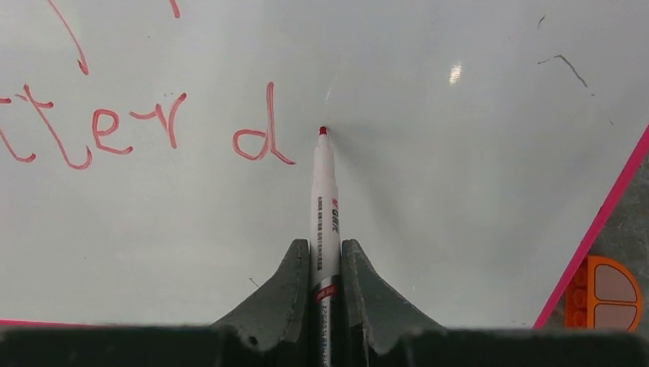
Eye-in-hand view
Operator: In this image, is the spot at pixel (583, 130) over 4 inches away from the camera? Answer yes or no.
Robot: Yes
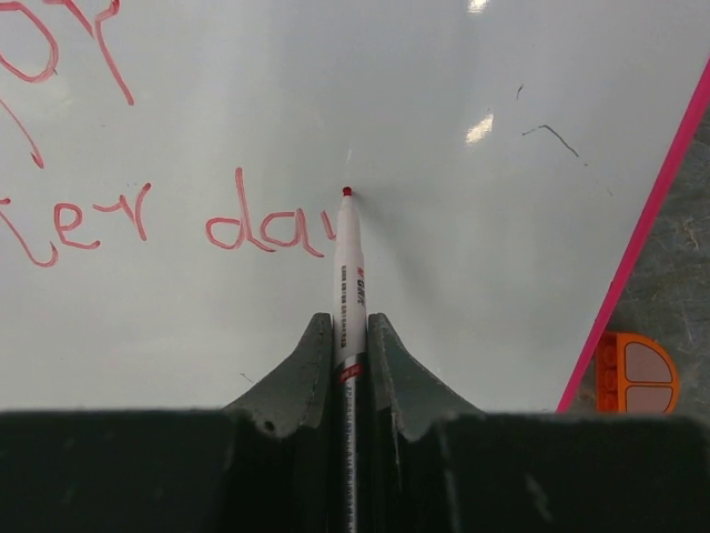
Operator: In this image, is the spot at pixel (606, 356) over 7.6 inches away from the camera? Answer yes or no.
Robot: Yes
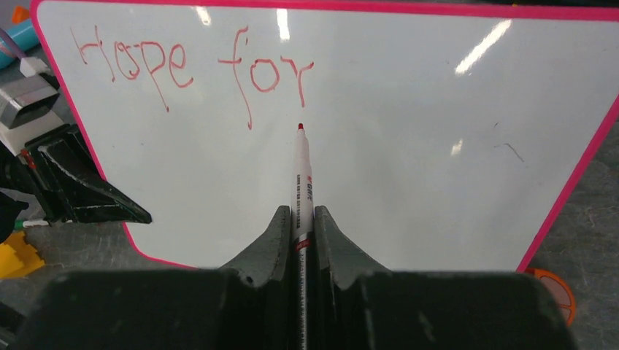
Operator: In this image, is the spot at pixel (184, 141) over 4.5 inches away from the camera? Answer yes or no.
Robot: Yes
